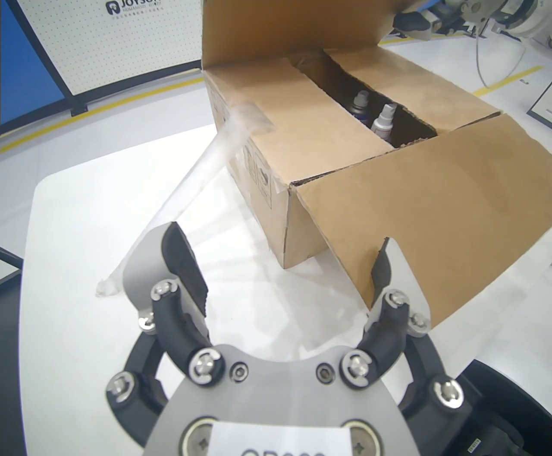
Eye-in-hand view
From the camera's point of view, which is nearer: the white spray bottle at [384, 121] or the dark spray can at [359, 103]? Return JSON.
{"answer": "white spray bottle"}
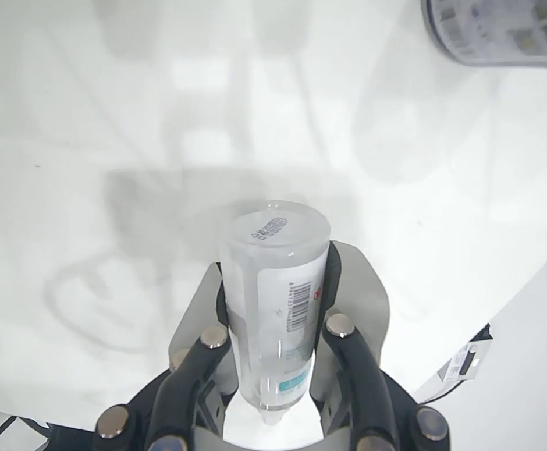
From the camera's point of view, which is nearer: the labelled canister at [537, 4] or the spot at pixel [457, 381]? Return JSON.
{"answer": "labelled canister at [537, 4]"}
